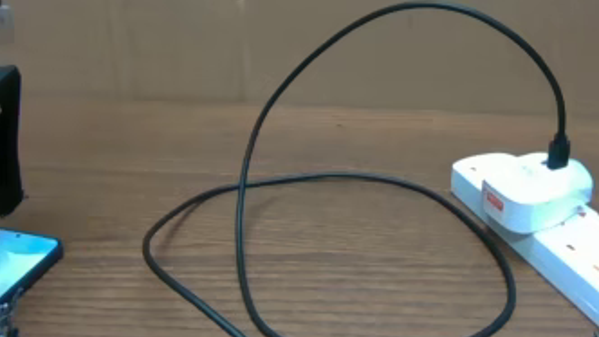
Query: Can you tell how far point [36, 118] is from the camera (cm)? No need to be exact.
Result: around 63 cm
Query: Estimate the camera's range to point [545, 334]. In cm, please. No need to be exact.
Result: around 34 cm
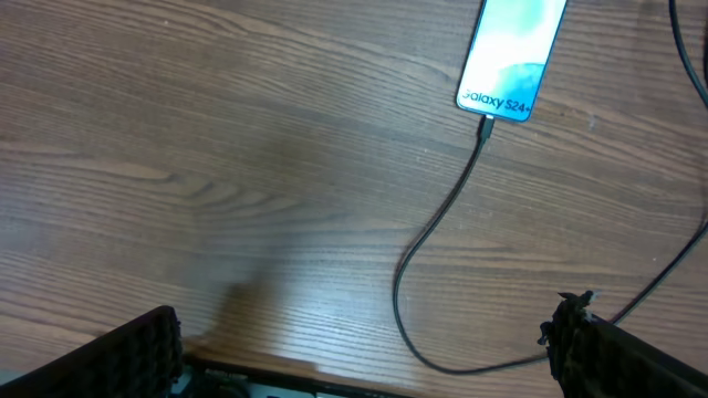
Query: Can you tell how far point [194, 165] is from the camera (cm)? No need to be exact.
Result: around 36 cm
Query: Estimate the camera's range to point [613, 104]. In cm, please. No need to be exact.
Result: around 36 cm
